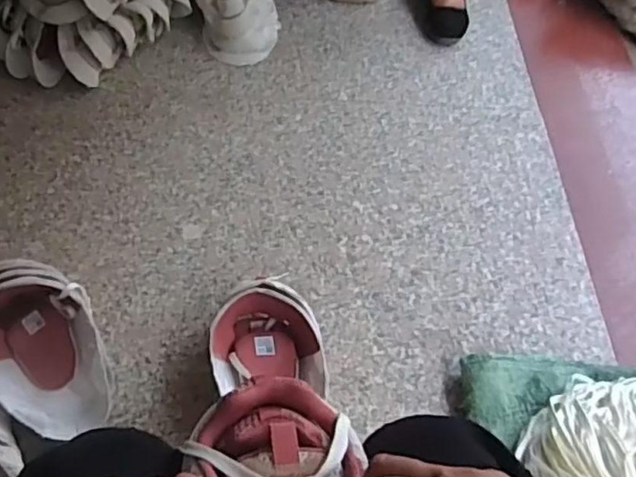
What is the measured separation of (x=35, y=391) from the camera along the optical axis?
2.517 feet

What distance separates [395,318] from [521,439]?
8.72 inches

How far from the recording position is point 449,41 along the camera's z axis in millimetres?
1318

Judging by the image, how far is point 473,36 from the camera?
134.6 cm

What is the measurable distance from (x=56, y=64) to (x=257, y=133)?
0.426 metres

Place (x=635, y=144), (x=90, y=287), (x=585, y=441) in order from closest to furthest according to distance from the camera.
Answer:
(x=585, y=441) → (x=90, y=287) → (x=635, y=144)

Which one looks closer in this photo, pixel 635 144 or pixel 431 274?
pixel 431 274

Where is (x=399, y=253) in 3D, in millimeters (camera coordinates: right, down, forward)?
(121, 19, 1009)

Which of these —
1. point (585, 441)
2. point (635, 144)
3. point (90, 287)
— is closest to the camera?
point (585, 441)

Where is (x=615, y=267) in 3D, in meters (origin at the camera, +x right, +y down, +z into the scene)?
(0.488, 0.040, 1.112)

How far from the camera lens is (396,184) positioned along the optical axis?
1.092 m

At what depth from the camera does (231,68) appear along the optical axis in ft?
4.049

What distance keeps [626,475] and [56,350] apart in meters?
0.708

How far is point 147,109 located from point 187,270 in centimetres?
37.2

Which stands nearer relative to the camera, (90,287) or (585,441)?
(585,441)

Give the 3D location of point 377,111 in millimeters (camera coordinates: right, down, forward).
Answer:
(107, -250, 1187)

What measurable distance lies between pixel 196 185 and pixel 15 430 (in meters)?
0.478

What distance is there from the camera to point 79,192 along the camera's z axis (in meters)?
1.017

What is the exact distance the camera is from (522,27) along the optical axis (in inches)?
56.15

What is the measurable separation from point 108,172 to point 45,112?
209 millimetres

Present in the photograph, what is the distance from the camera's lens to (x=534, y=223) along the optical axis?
107.0cm

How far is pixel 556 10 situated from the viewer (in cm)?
142.8
